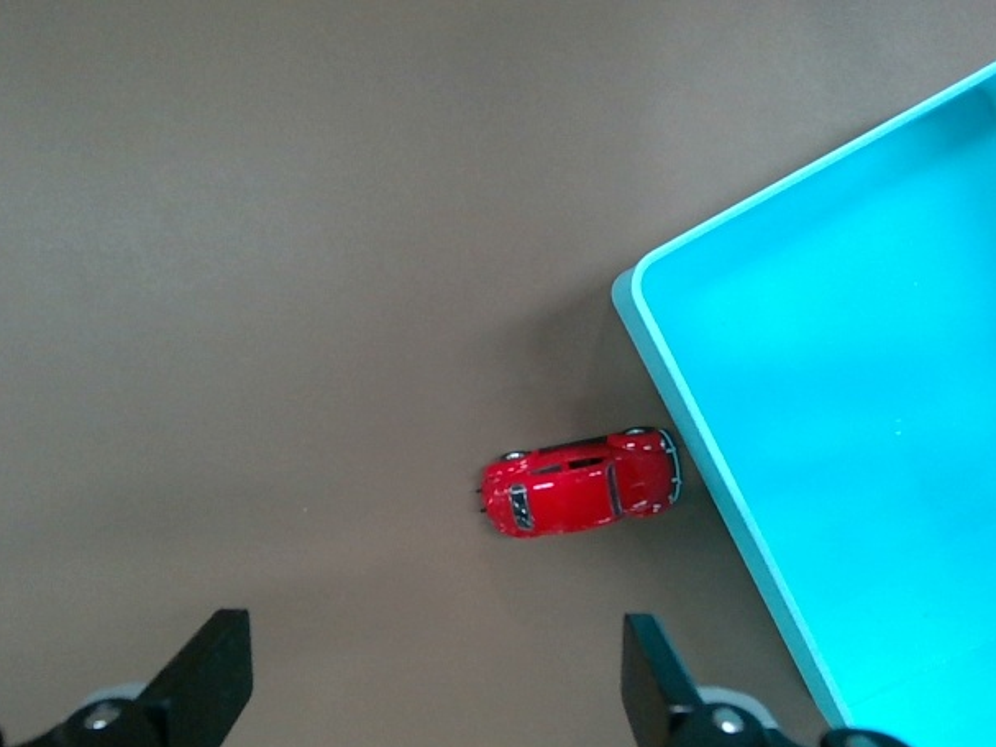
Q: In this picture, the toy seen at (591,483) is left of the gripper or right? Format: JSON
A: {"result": "right"}
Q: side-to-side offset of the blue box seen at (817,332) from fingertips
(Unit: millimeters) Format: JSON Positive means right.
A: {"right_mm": 197}
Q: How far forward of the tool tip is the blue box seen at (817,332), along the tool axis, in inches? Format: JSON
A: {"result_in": 7.6}
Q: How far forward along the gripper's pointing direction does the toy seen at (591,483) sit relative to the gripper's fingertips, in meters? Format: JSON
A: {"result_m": 0.168}
